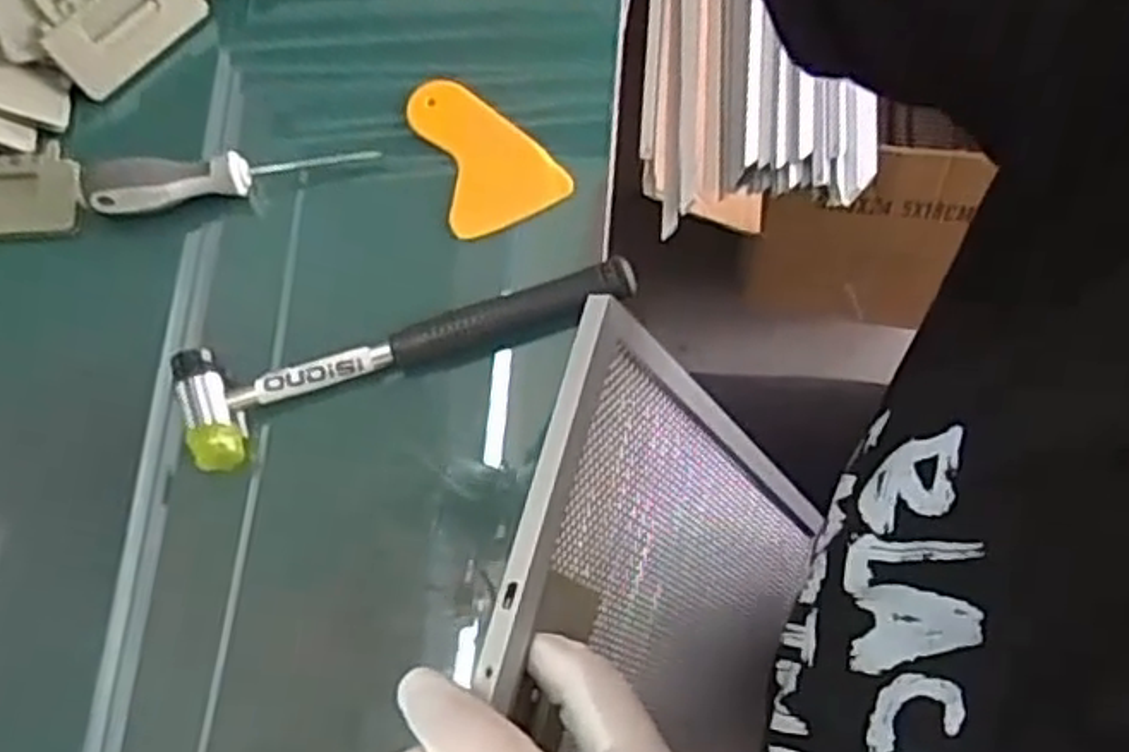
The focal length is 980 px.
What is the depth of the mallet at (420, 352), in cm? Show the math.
Edge pixels: (174, 396), (634, 294)
Real span across the view ≈ 25.3 cm
Span in the image = √((634 - 174)² + (396 - 294)²) = 471 px
Distance from the camera = focal length × real span / span in the image = 980 × 25.3 / 471 = 52.6 cm
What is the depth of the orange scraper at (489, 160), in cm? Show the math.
Edge pixels: (432, 79), (495, 235)
Real span across the view ≈ 9.7 cm
Span in the image = √((495 - 432)² + (235 - 79)²) = 168 px
Distance from the camera = focal length × real span / span in the image = 980 × 9.7 / 168 = 56.6 cm
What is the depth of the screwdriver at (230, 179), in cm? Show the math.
Edge pixels: (81, 183), (378, 162)
Real span across the view ≈ 16.4 cm
Span in the image = √((378 - 81)² + (183 - 162)²) = 298 px
Distance from the camera = focal length × real span / span in the image = 980 × 16.4 / 298 = 53.9 cm
